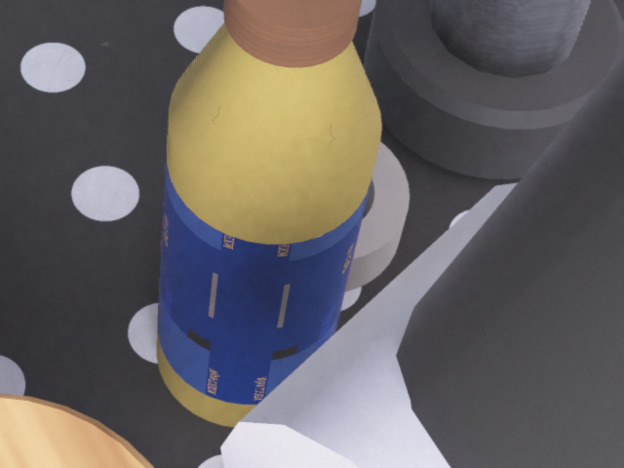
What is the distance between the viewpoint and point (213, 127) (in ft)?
1.21

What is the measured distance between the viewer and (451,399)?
0.27 meters

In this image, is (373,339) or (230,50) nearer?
(373,339)

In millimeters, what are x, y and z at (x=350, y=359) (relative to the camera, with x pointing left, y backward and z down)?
(-7, -293, 23)

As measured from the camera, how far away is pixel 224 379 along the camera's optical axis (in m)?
0.45

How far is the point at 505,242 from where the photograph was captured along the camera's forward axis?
24.2 cm

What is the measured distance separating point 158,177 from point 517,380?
0.937 ft

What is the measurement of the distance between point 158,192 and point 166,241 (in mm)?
95

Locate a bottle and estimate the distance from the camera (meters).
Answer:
[261, 200], 0.373 meters

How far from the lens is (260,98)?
35.8 cm

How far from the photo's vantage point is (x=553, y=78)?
0.51m

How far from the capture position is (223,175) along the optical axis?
37.2 centimetres

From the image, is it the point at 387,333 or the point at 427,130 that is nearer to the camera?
the point at 387,333

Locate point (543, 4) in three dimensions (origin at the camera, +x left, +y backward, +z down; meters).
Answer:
(-0.069, -0.480, -0.069)

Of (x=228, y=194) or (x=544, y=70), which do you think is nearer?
(x=228, y=194)

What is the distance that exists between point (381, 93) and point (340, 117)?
0.525ft

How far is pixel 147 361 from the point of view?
47.8cm

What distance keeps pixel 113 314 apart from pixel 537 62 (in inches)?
6.06
